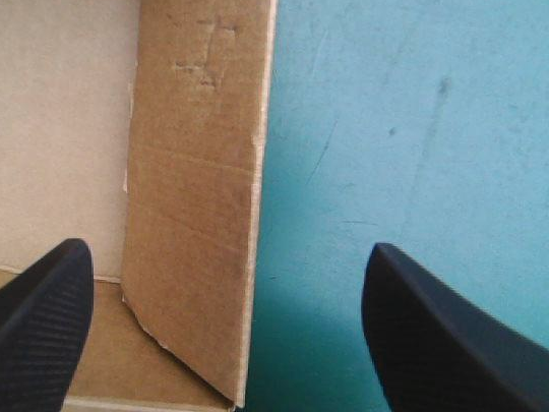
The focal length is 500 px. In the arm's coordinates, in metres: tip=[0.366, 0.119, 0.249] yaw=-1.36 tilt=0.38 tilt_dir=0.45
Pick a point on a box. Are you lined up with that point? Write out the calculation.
Box: pixel (66, 83)
Going straight down, the gripper lands at: (240, 233)
Error right in the image ≈ -0.108 m
Error up in the image ≈ 0.065 m
Image right, in the arm's axes = (cos(yaw), sin(yaw)) = (cos(-1.36), sin(-1.36)) = (0.209, -0.978)
Image up, in the arm's axes = (-sin(yaw), cos(yaw)) = (0.978, 0.209)
Move = error right · image right + error up · image up = -0.108 · (0.209, -0.978) + 0.065 · (0.978, 0.209) = (0.041, 0.119) m
Goal = tip + move = (0.366, 0.119) + (0.041, 0.119) = (0.407, 0.238) m
Length of the move = √(0.041² + 0.119²) = 0.126 m
Lined up (within 0.02 m)? 0.126 ≥ 0.02, so no
